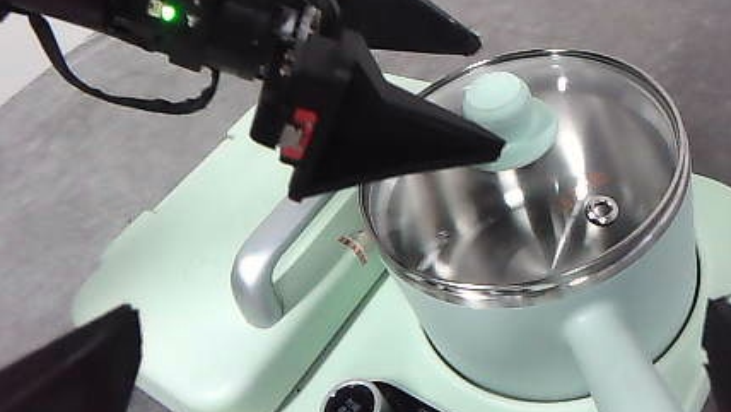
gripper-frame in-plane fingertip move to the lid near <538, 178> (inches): right 2.0, down 2.6
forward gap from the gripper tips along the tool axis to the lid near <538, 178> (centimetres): 21.0
